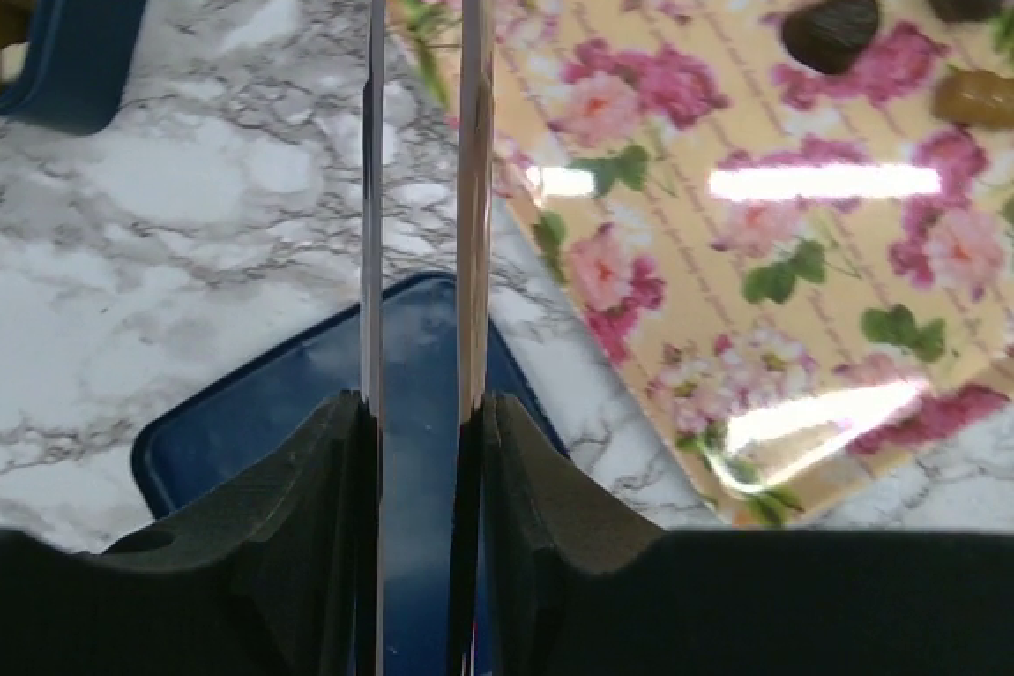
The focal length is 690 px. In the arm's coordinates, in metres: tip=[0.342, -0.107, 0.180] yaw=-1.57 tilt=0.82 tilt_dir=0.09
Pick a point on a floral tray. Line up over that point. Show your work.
Floral tray: pixel (780, 246)
Going straight down, the gripper lands at: (476, 342)
Offset right in the image ≈ 0.128 m
Offset up in the image ≈ 0.042 m
Image right, in the arm's axes = (cos(yaw), sin(yaw)) = (cos(-1.57), sin(-1.57)) = (0.001, -1.000)
Image up, in the arm's axes = (-sin(yaw), cos(yaw)) = (1.000, 0.001)
Move = offset right · image right + offset up · image up = 0.128 · (0.001, -1.000) + 0.042 · (1.000, 0.001) = (0.042, -0.128) m
New position = tip + move = (0.342, -0.107) + (0.042, -0.128) = (0.384, -0.235) m
Length of the move = √(0.042² + (-0.128)²) = 0.135 m
Already lined up (within 0.02 m)? 0.135 ≥ 0.02, so no
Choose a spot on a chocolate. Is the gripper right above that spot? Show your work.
Chocolate: pixel (827, 34)
Going straight down, the gripper lands at: (476, 342)
Offset right in the image ≈ 0.138 m
Offset up in the image ≈ 0.123 m
Image right, in the arm's axes = (cos(yaw), sin(yaw)) = (cos(-1.57), sin(-1.57)) = (0.001, -1.000)
Image up, in the arm's axes = (-sin(yaw), cos(yaw)) = (1.000, 0.001)
Move = offset right · image right + offset up · image up = 0.138 · (0.001, -1.000) + 0.123 · (1.000, 0.001) = (0.123, -0.138) m
New position = tip + move = (0.342, -0.107) + (0.123, -0.138) = (0.465, -0.245) m
Length of the move = √(0.123² + (-0.138)²) = 0.185 m
Lined up (within 0.02 m)? 0.185 ≥ 0.02, so no
